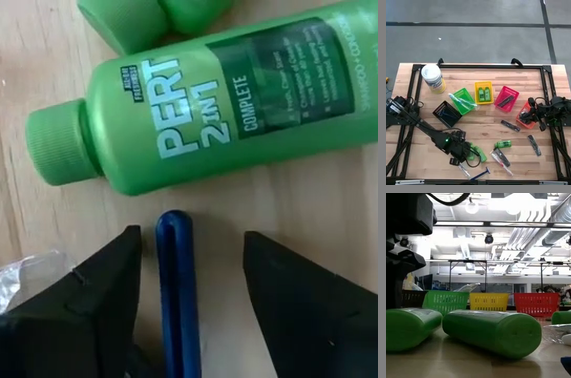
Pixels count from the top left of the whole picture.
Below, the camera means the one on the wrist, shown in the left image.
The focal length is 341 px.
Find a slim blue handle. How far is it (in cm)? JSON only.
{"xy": [175, 284], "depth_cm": 10.2}
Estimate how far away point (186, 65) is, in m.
0.079
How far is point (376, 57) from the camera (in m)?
0.075
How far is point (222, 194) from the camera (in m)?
0.106
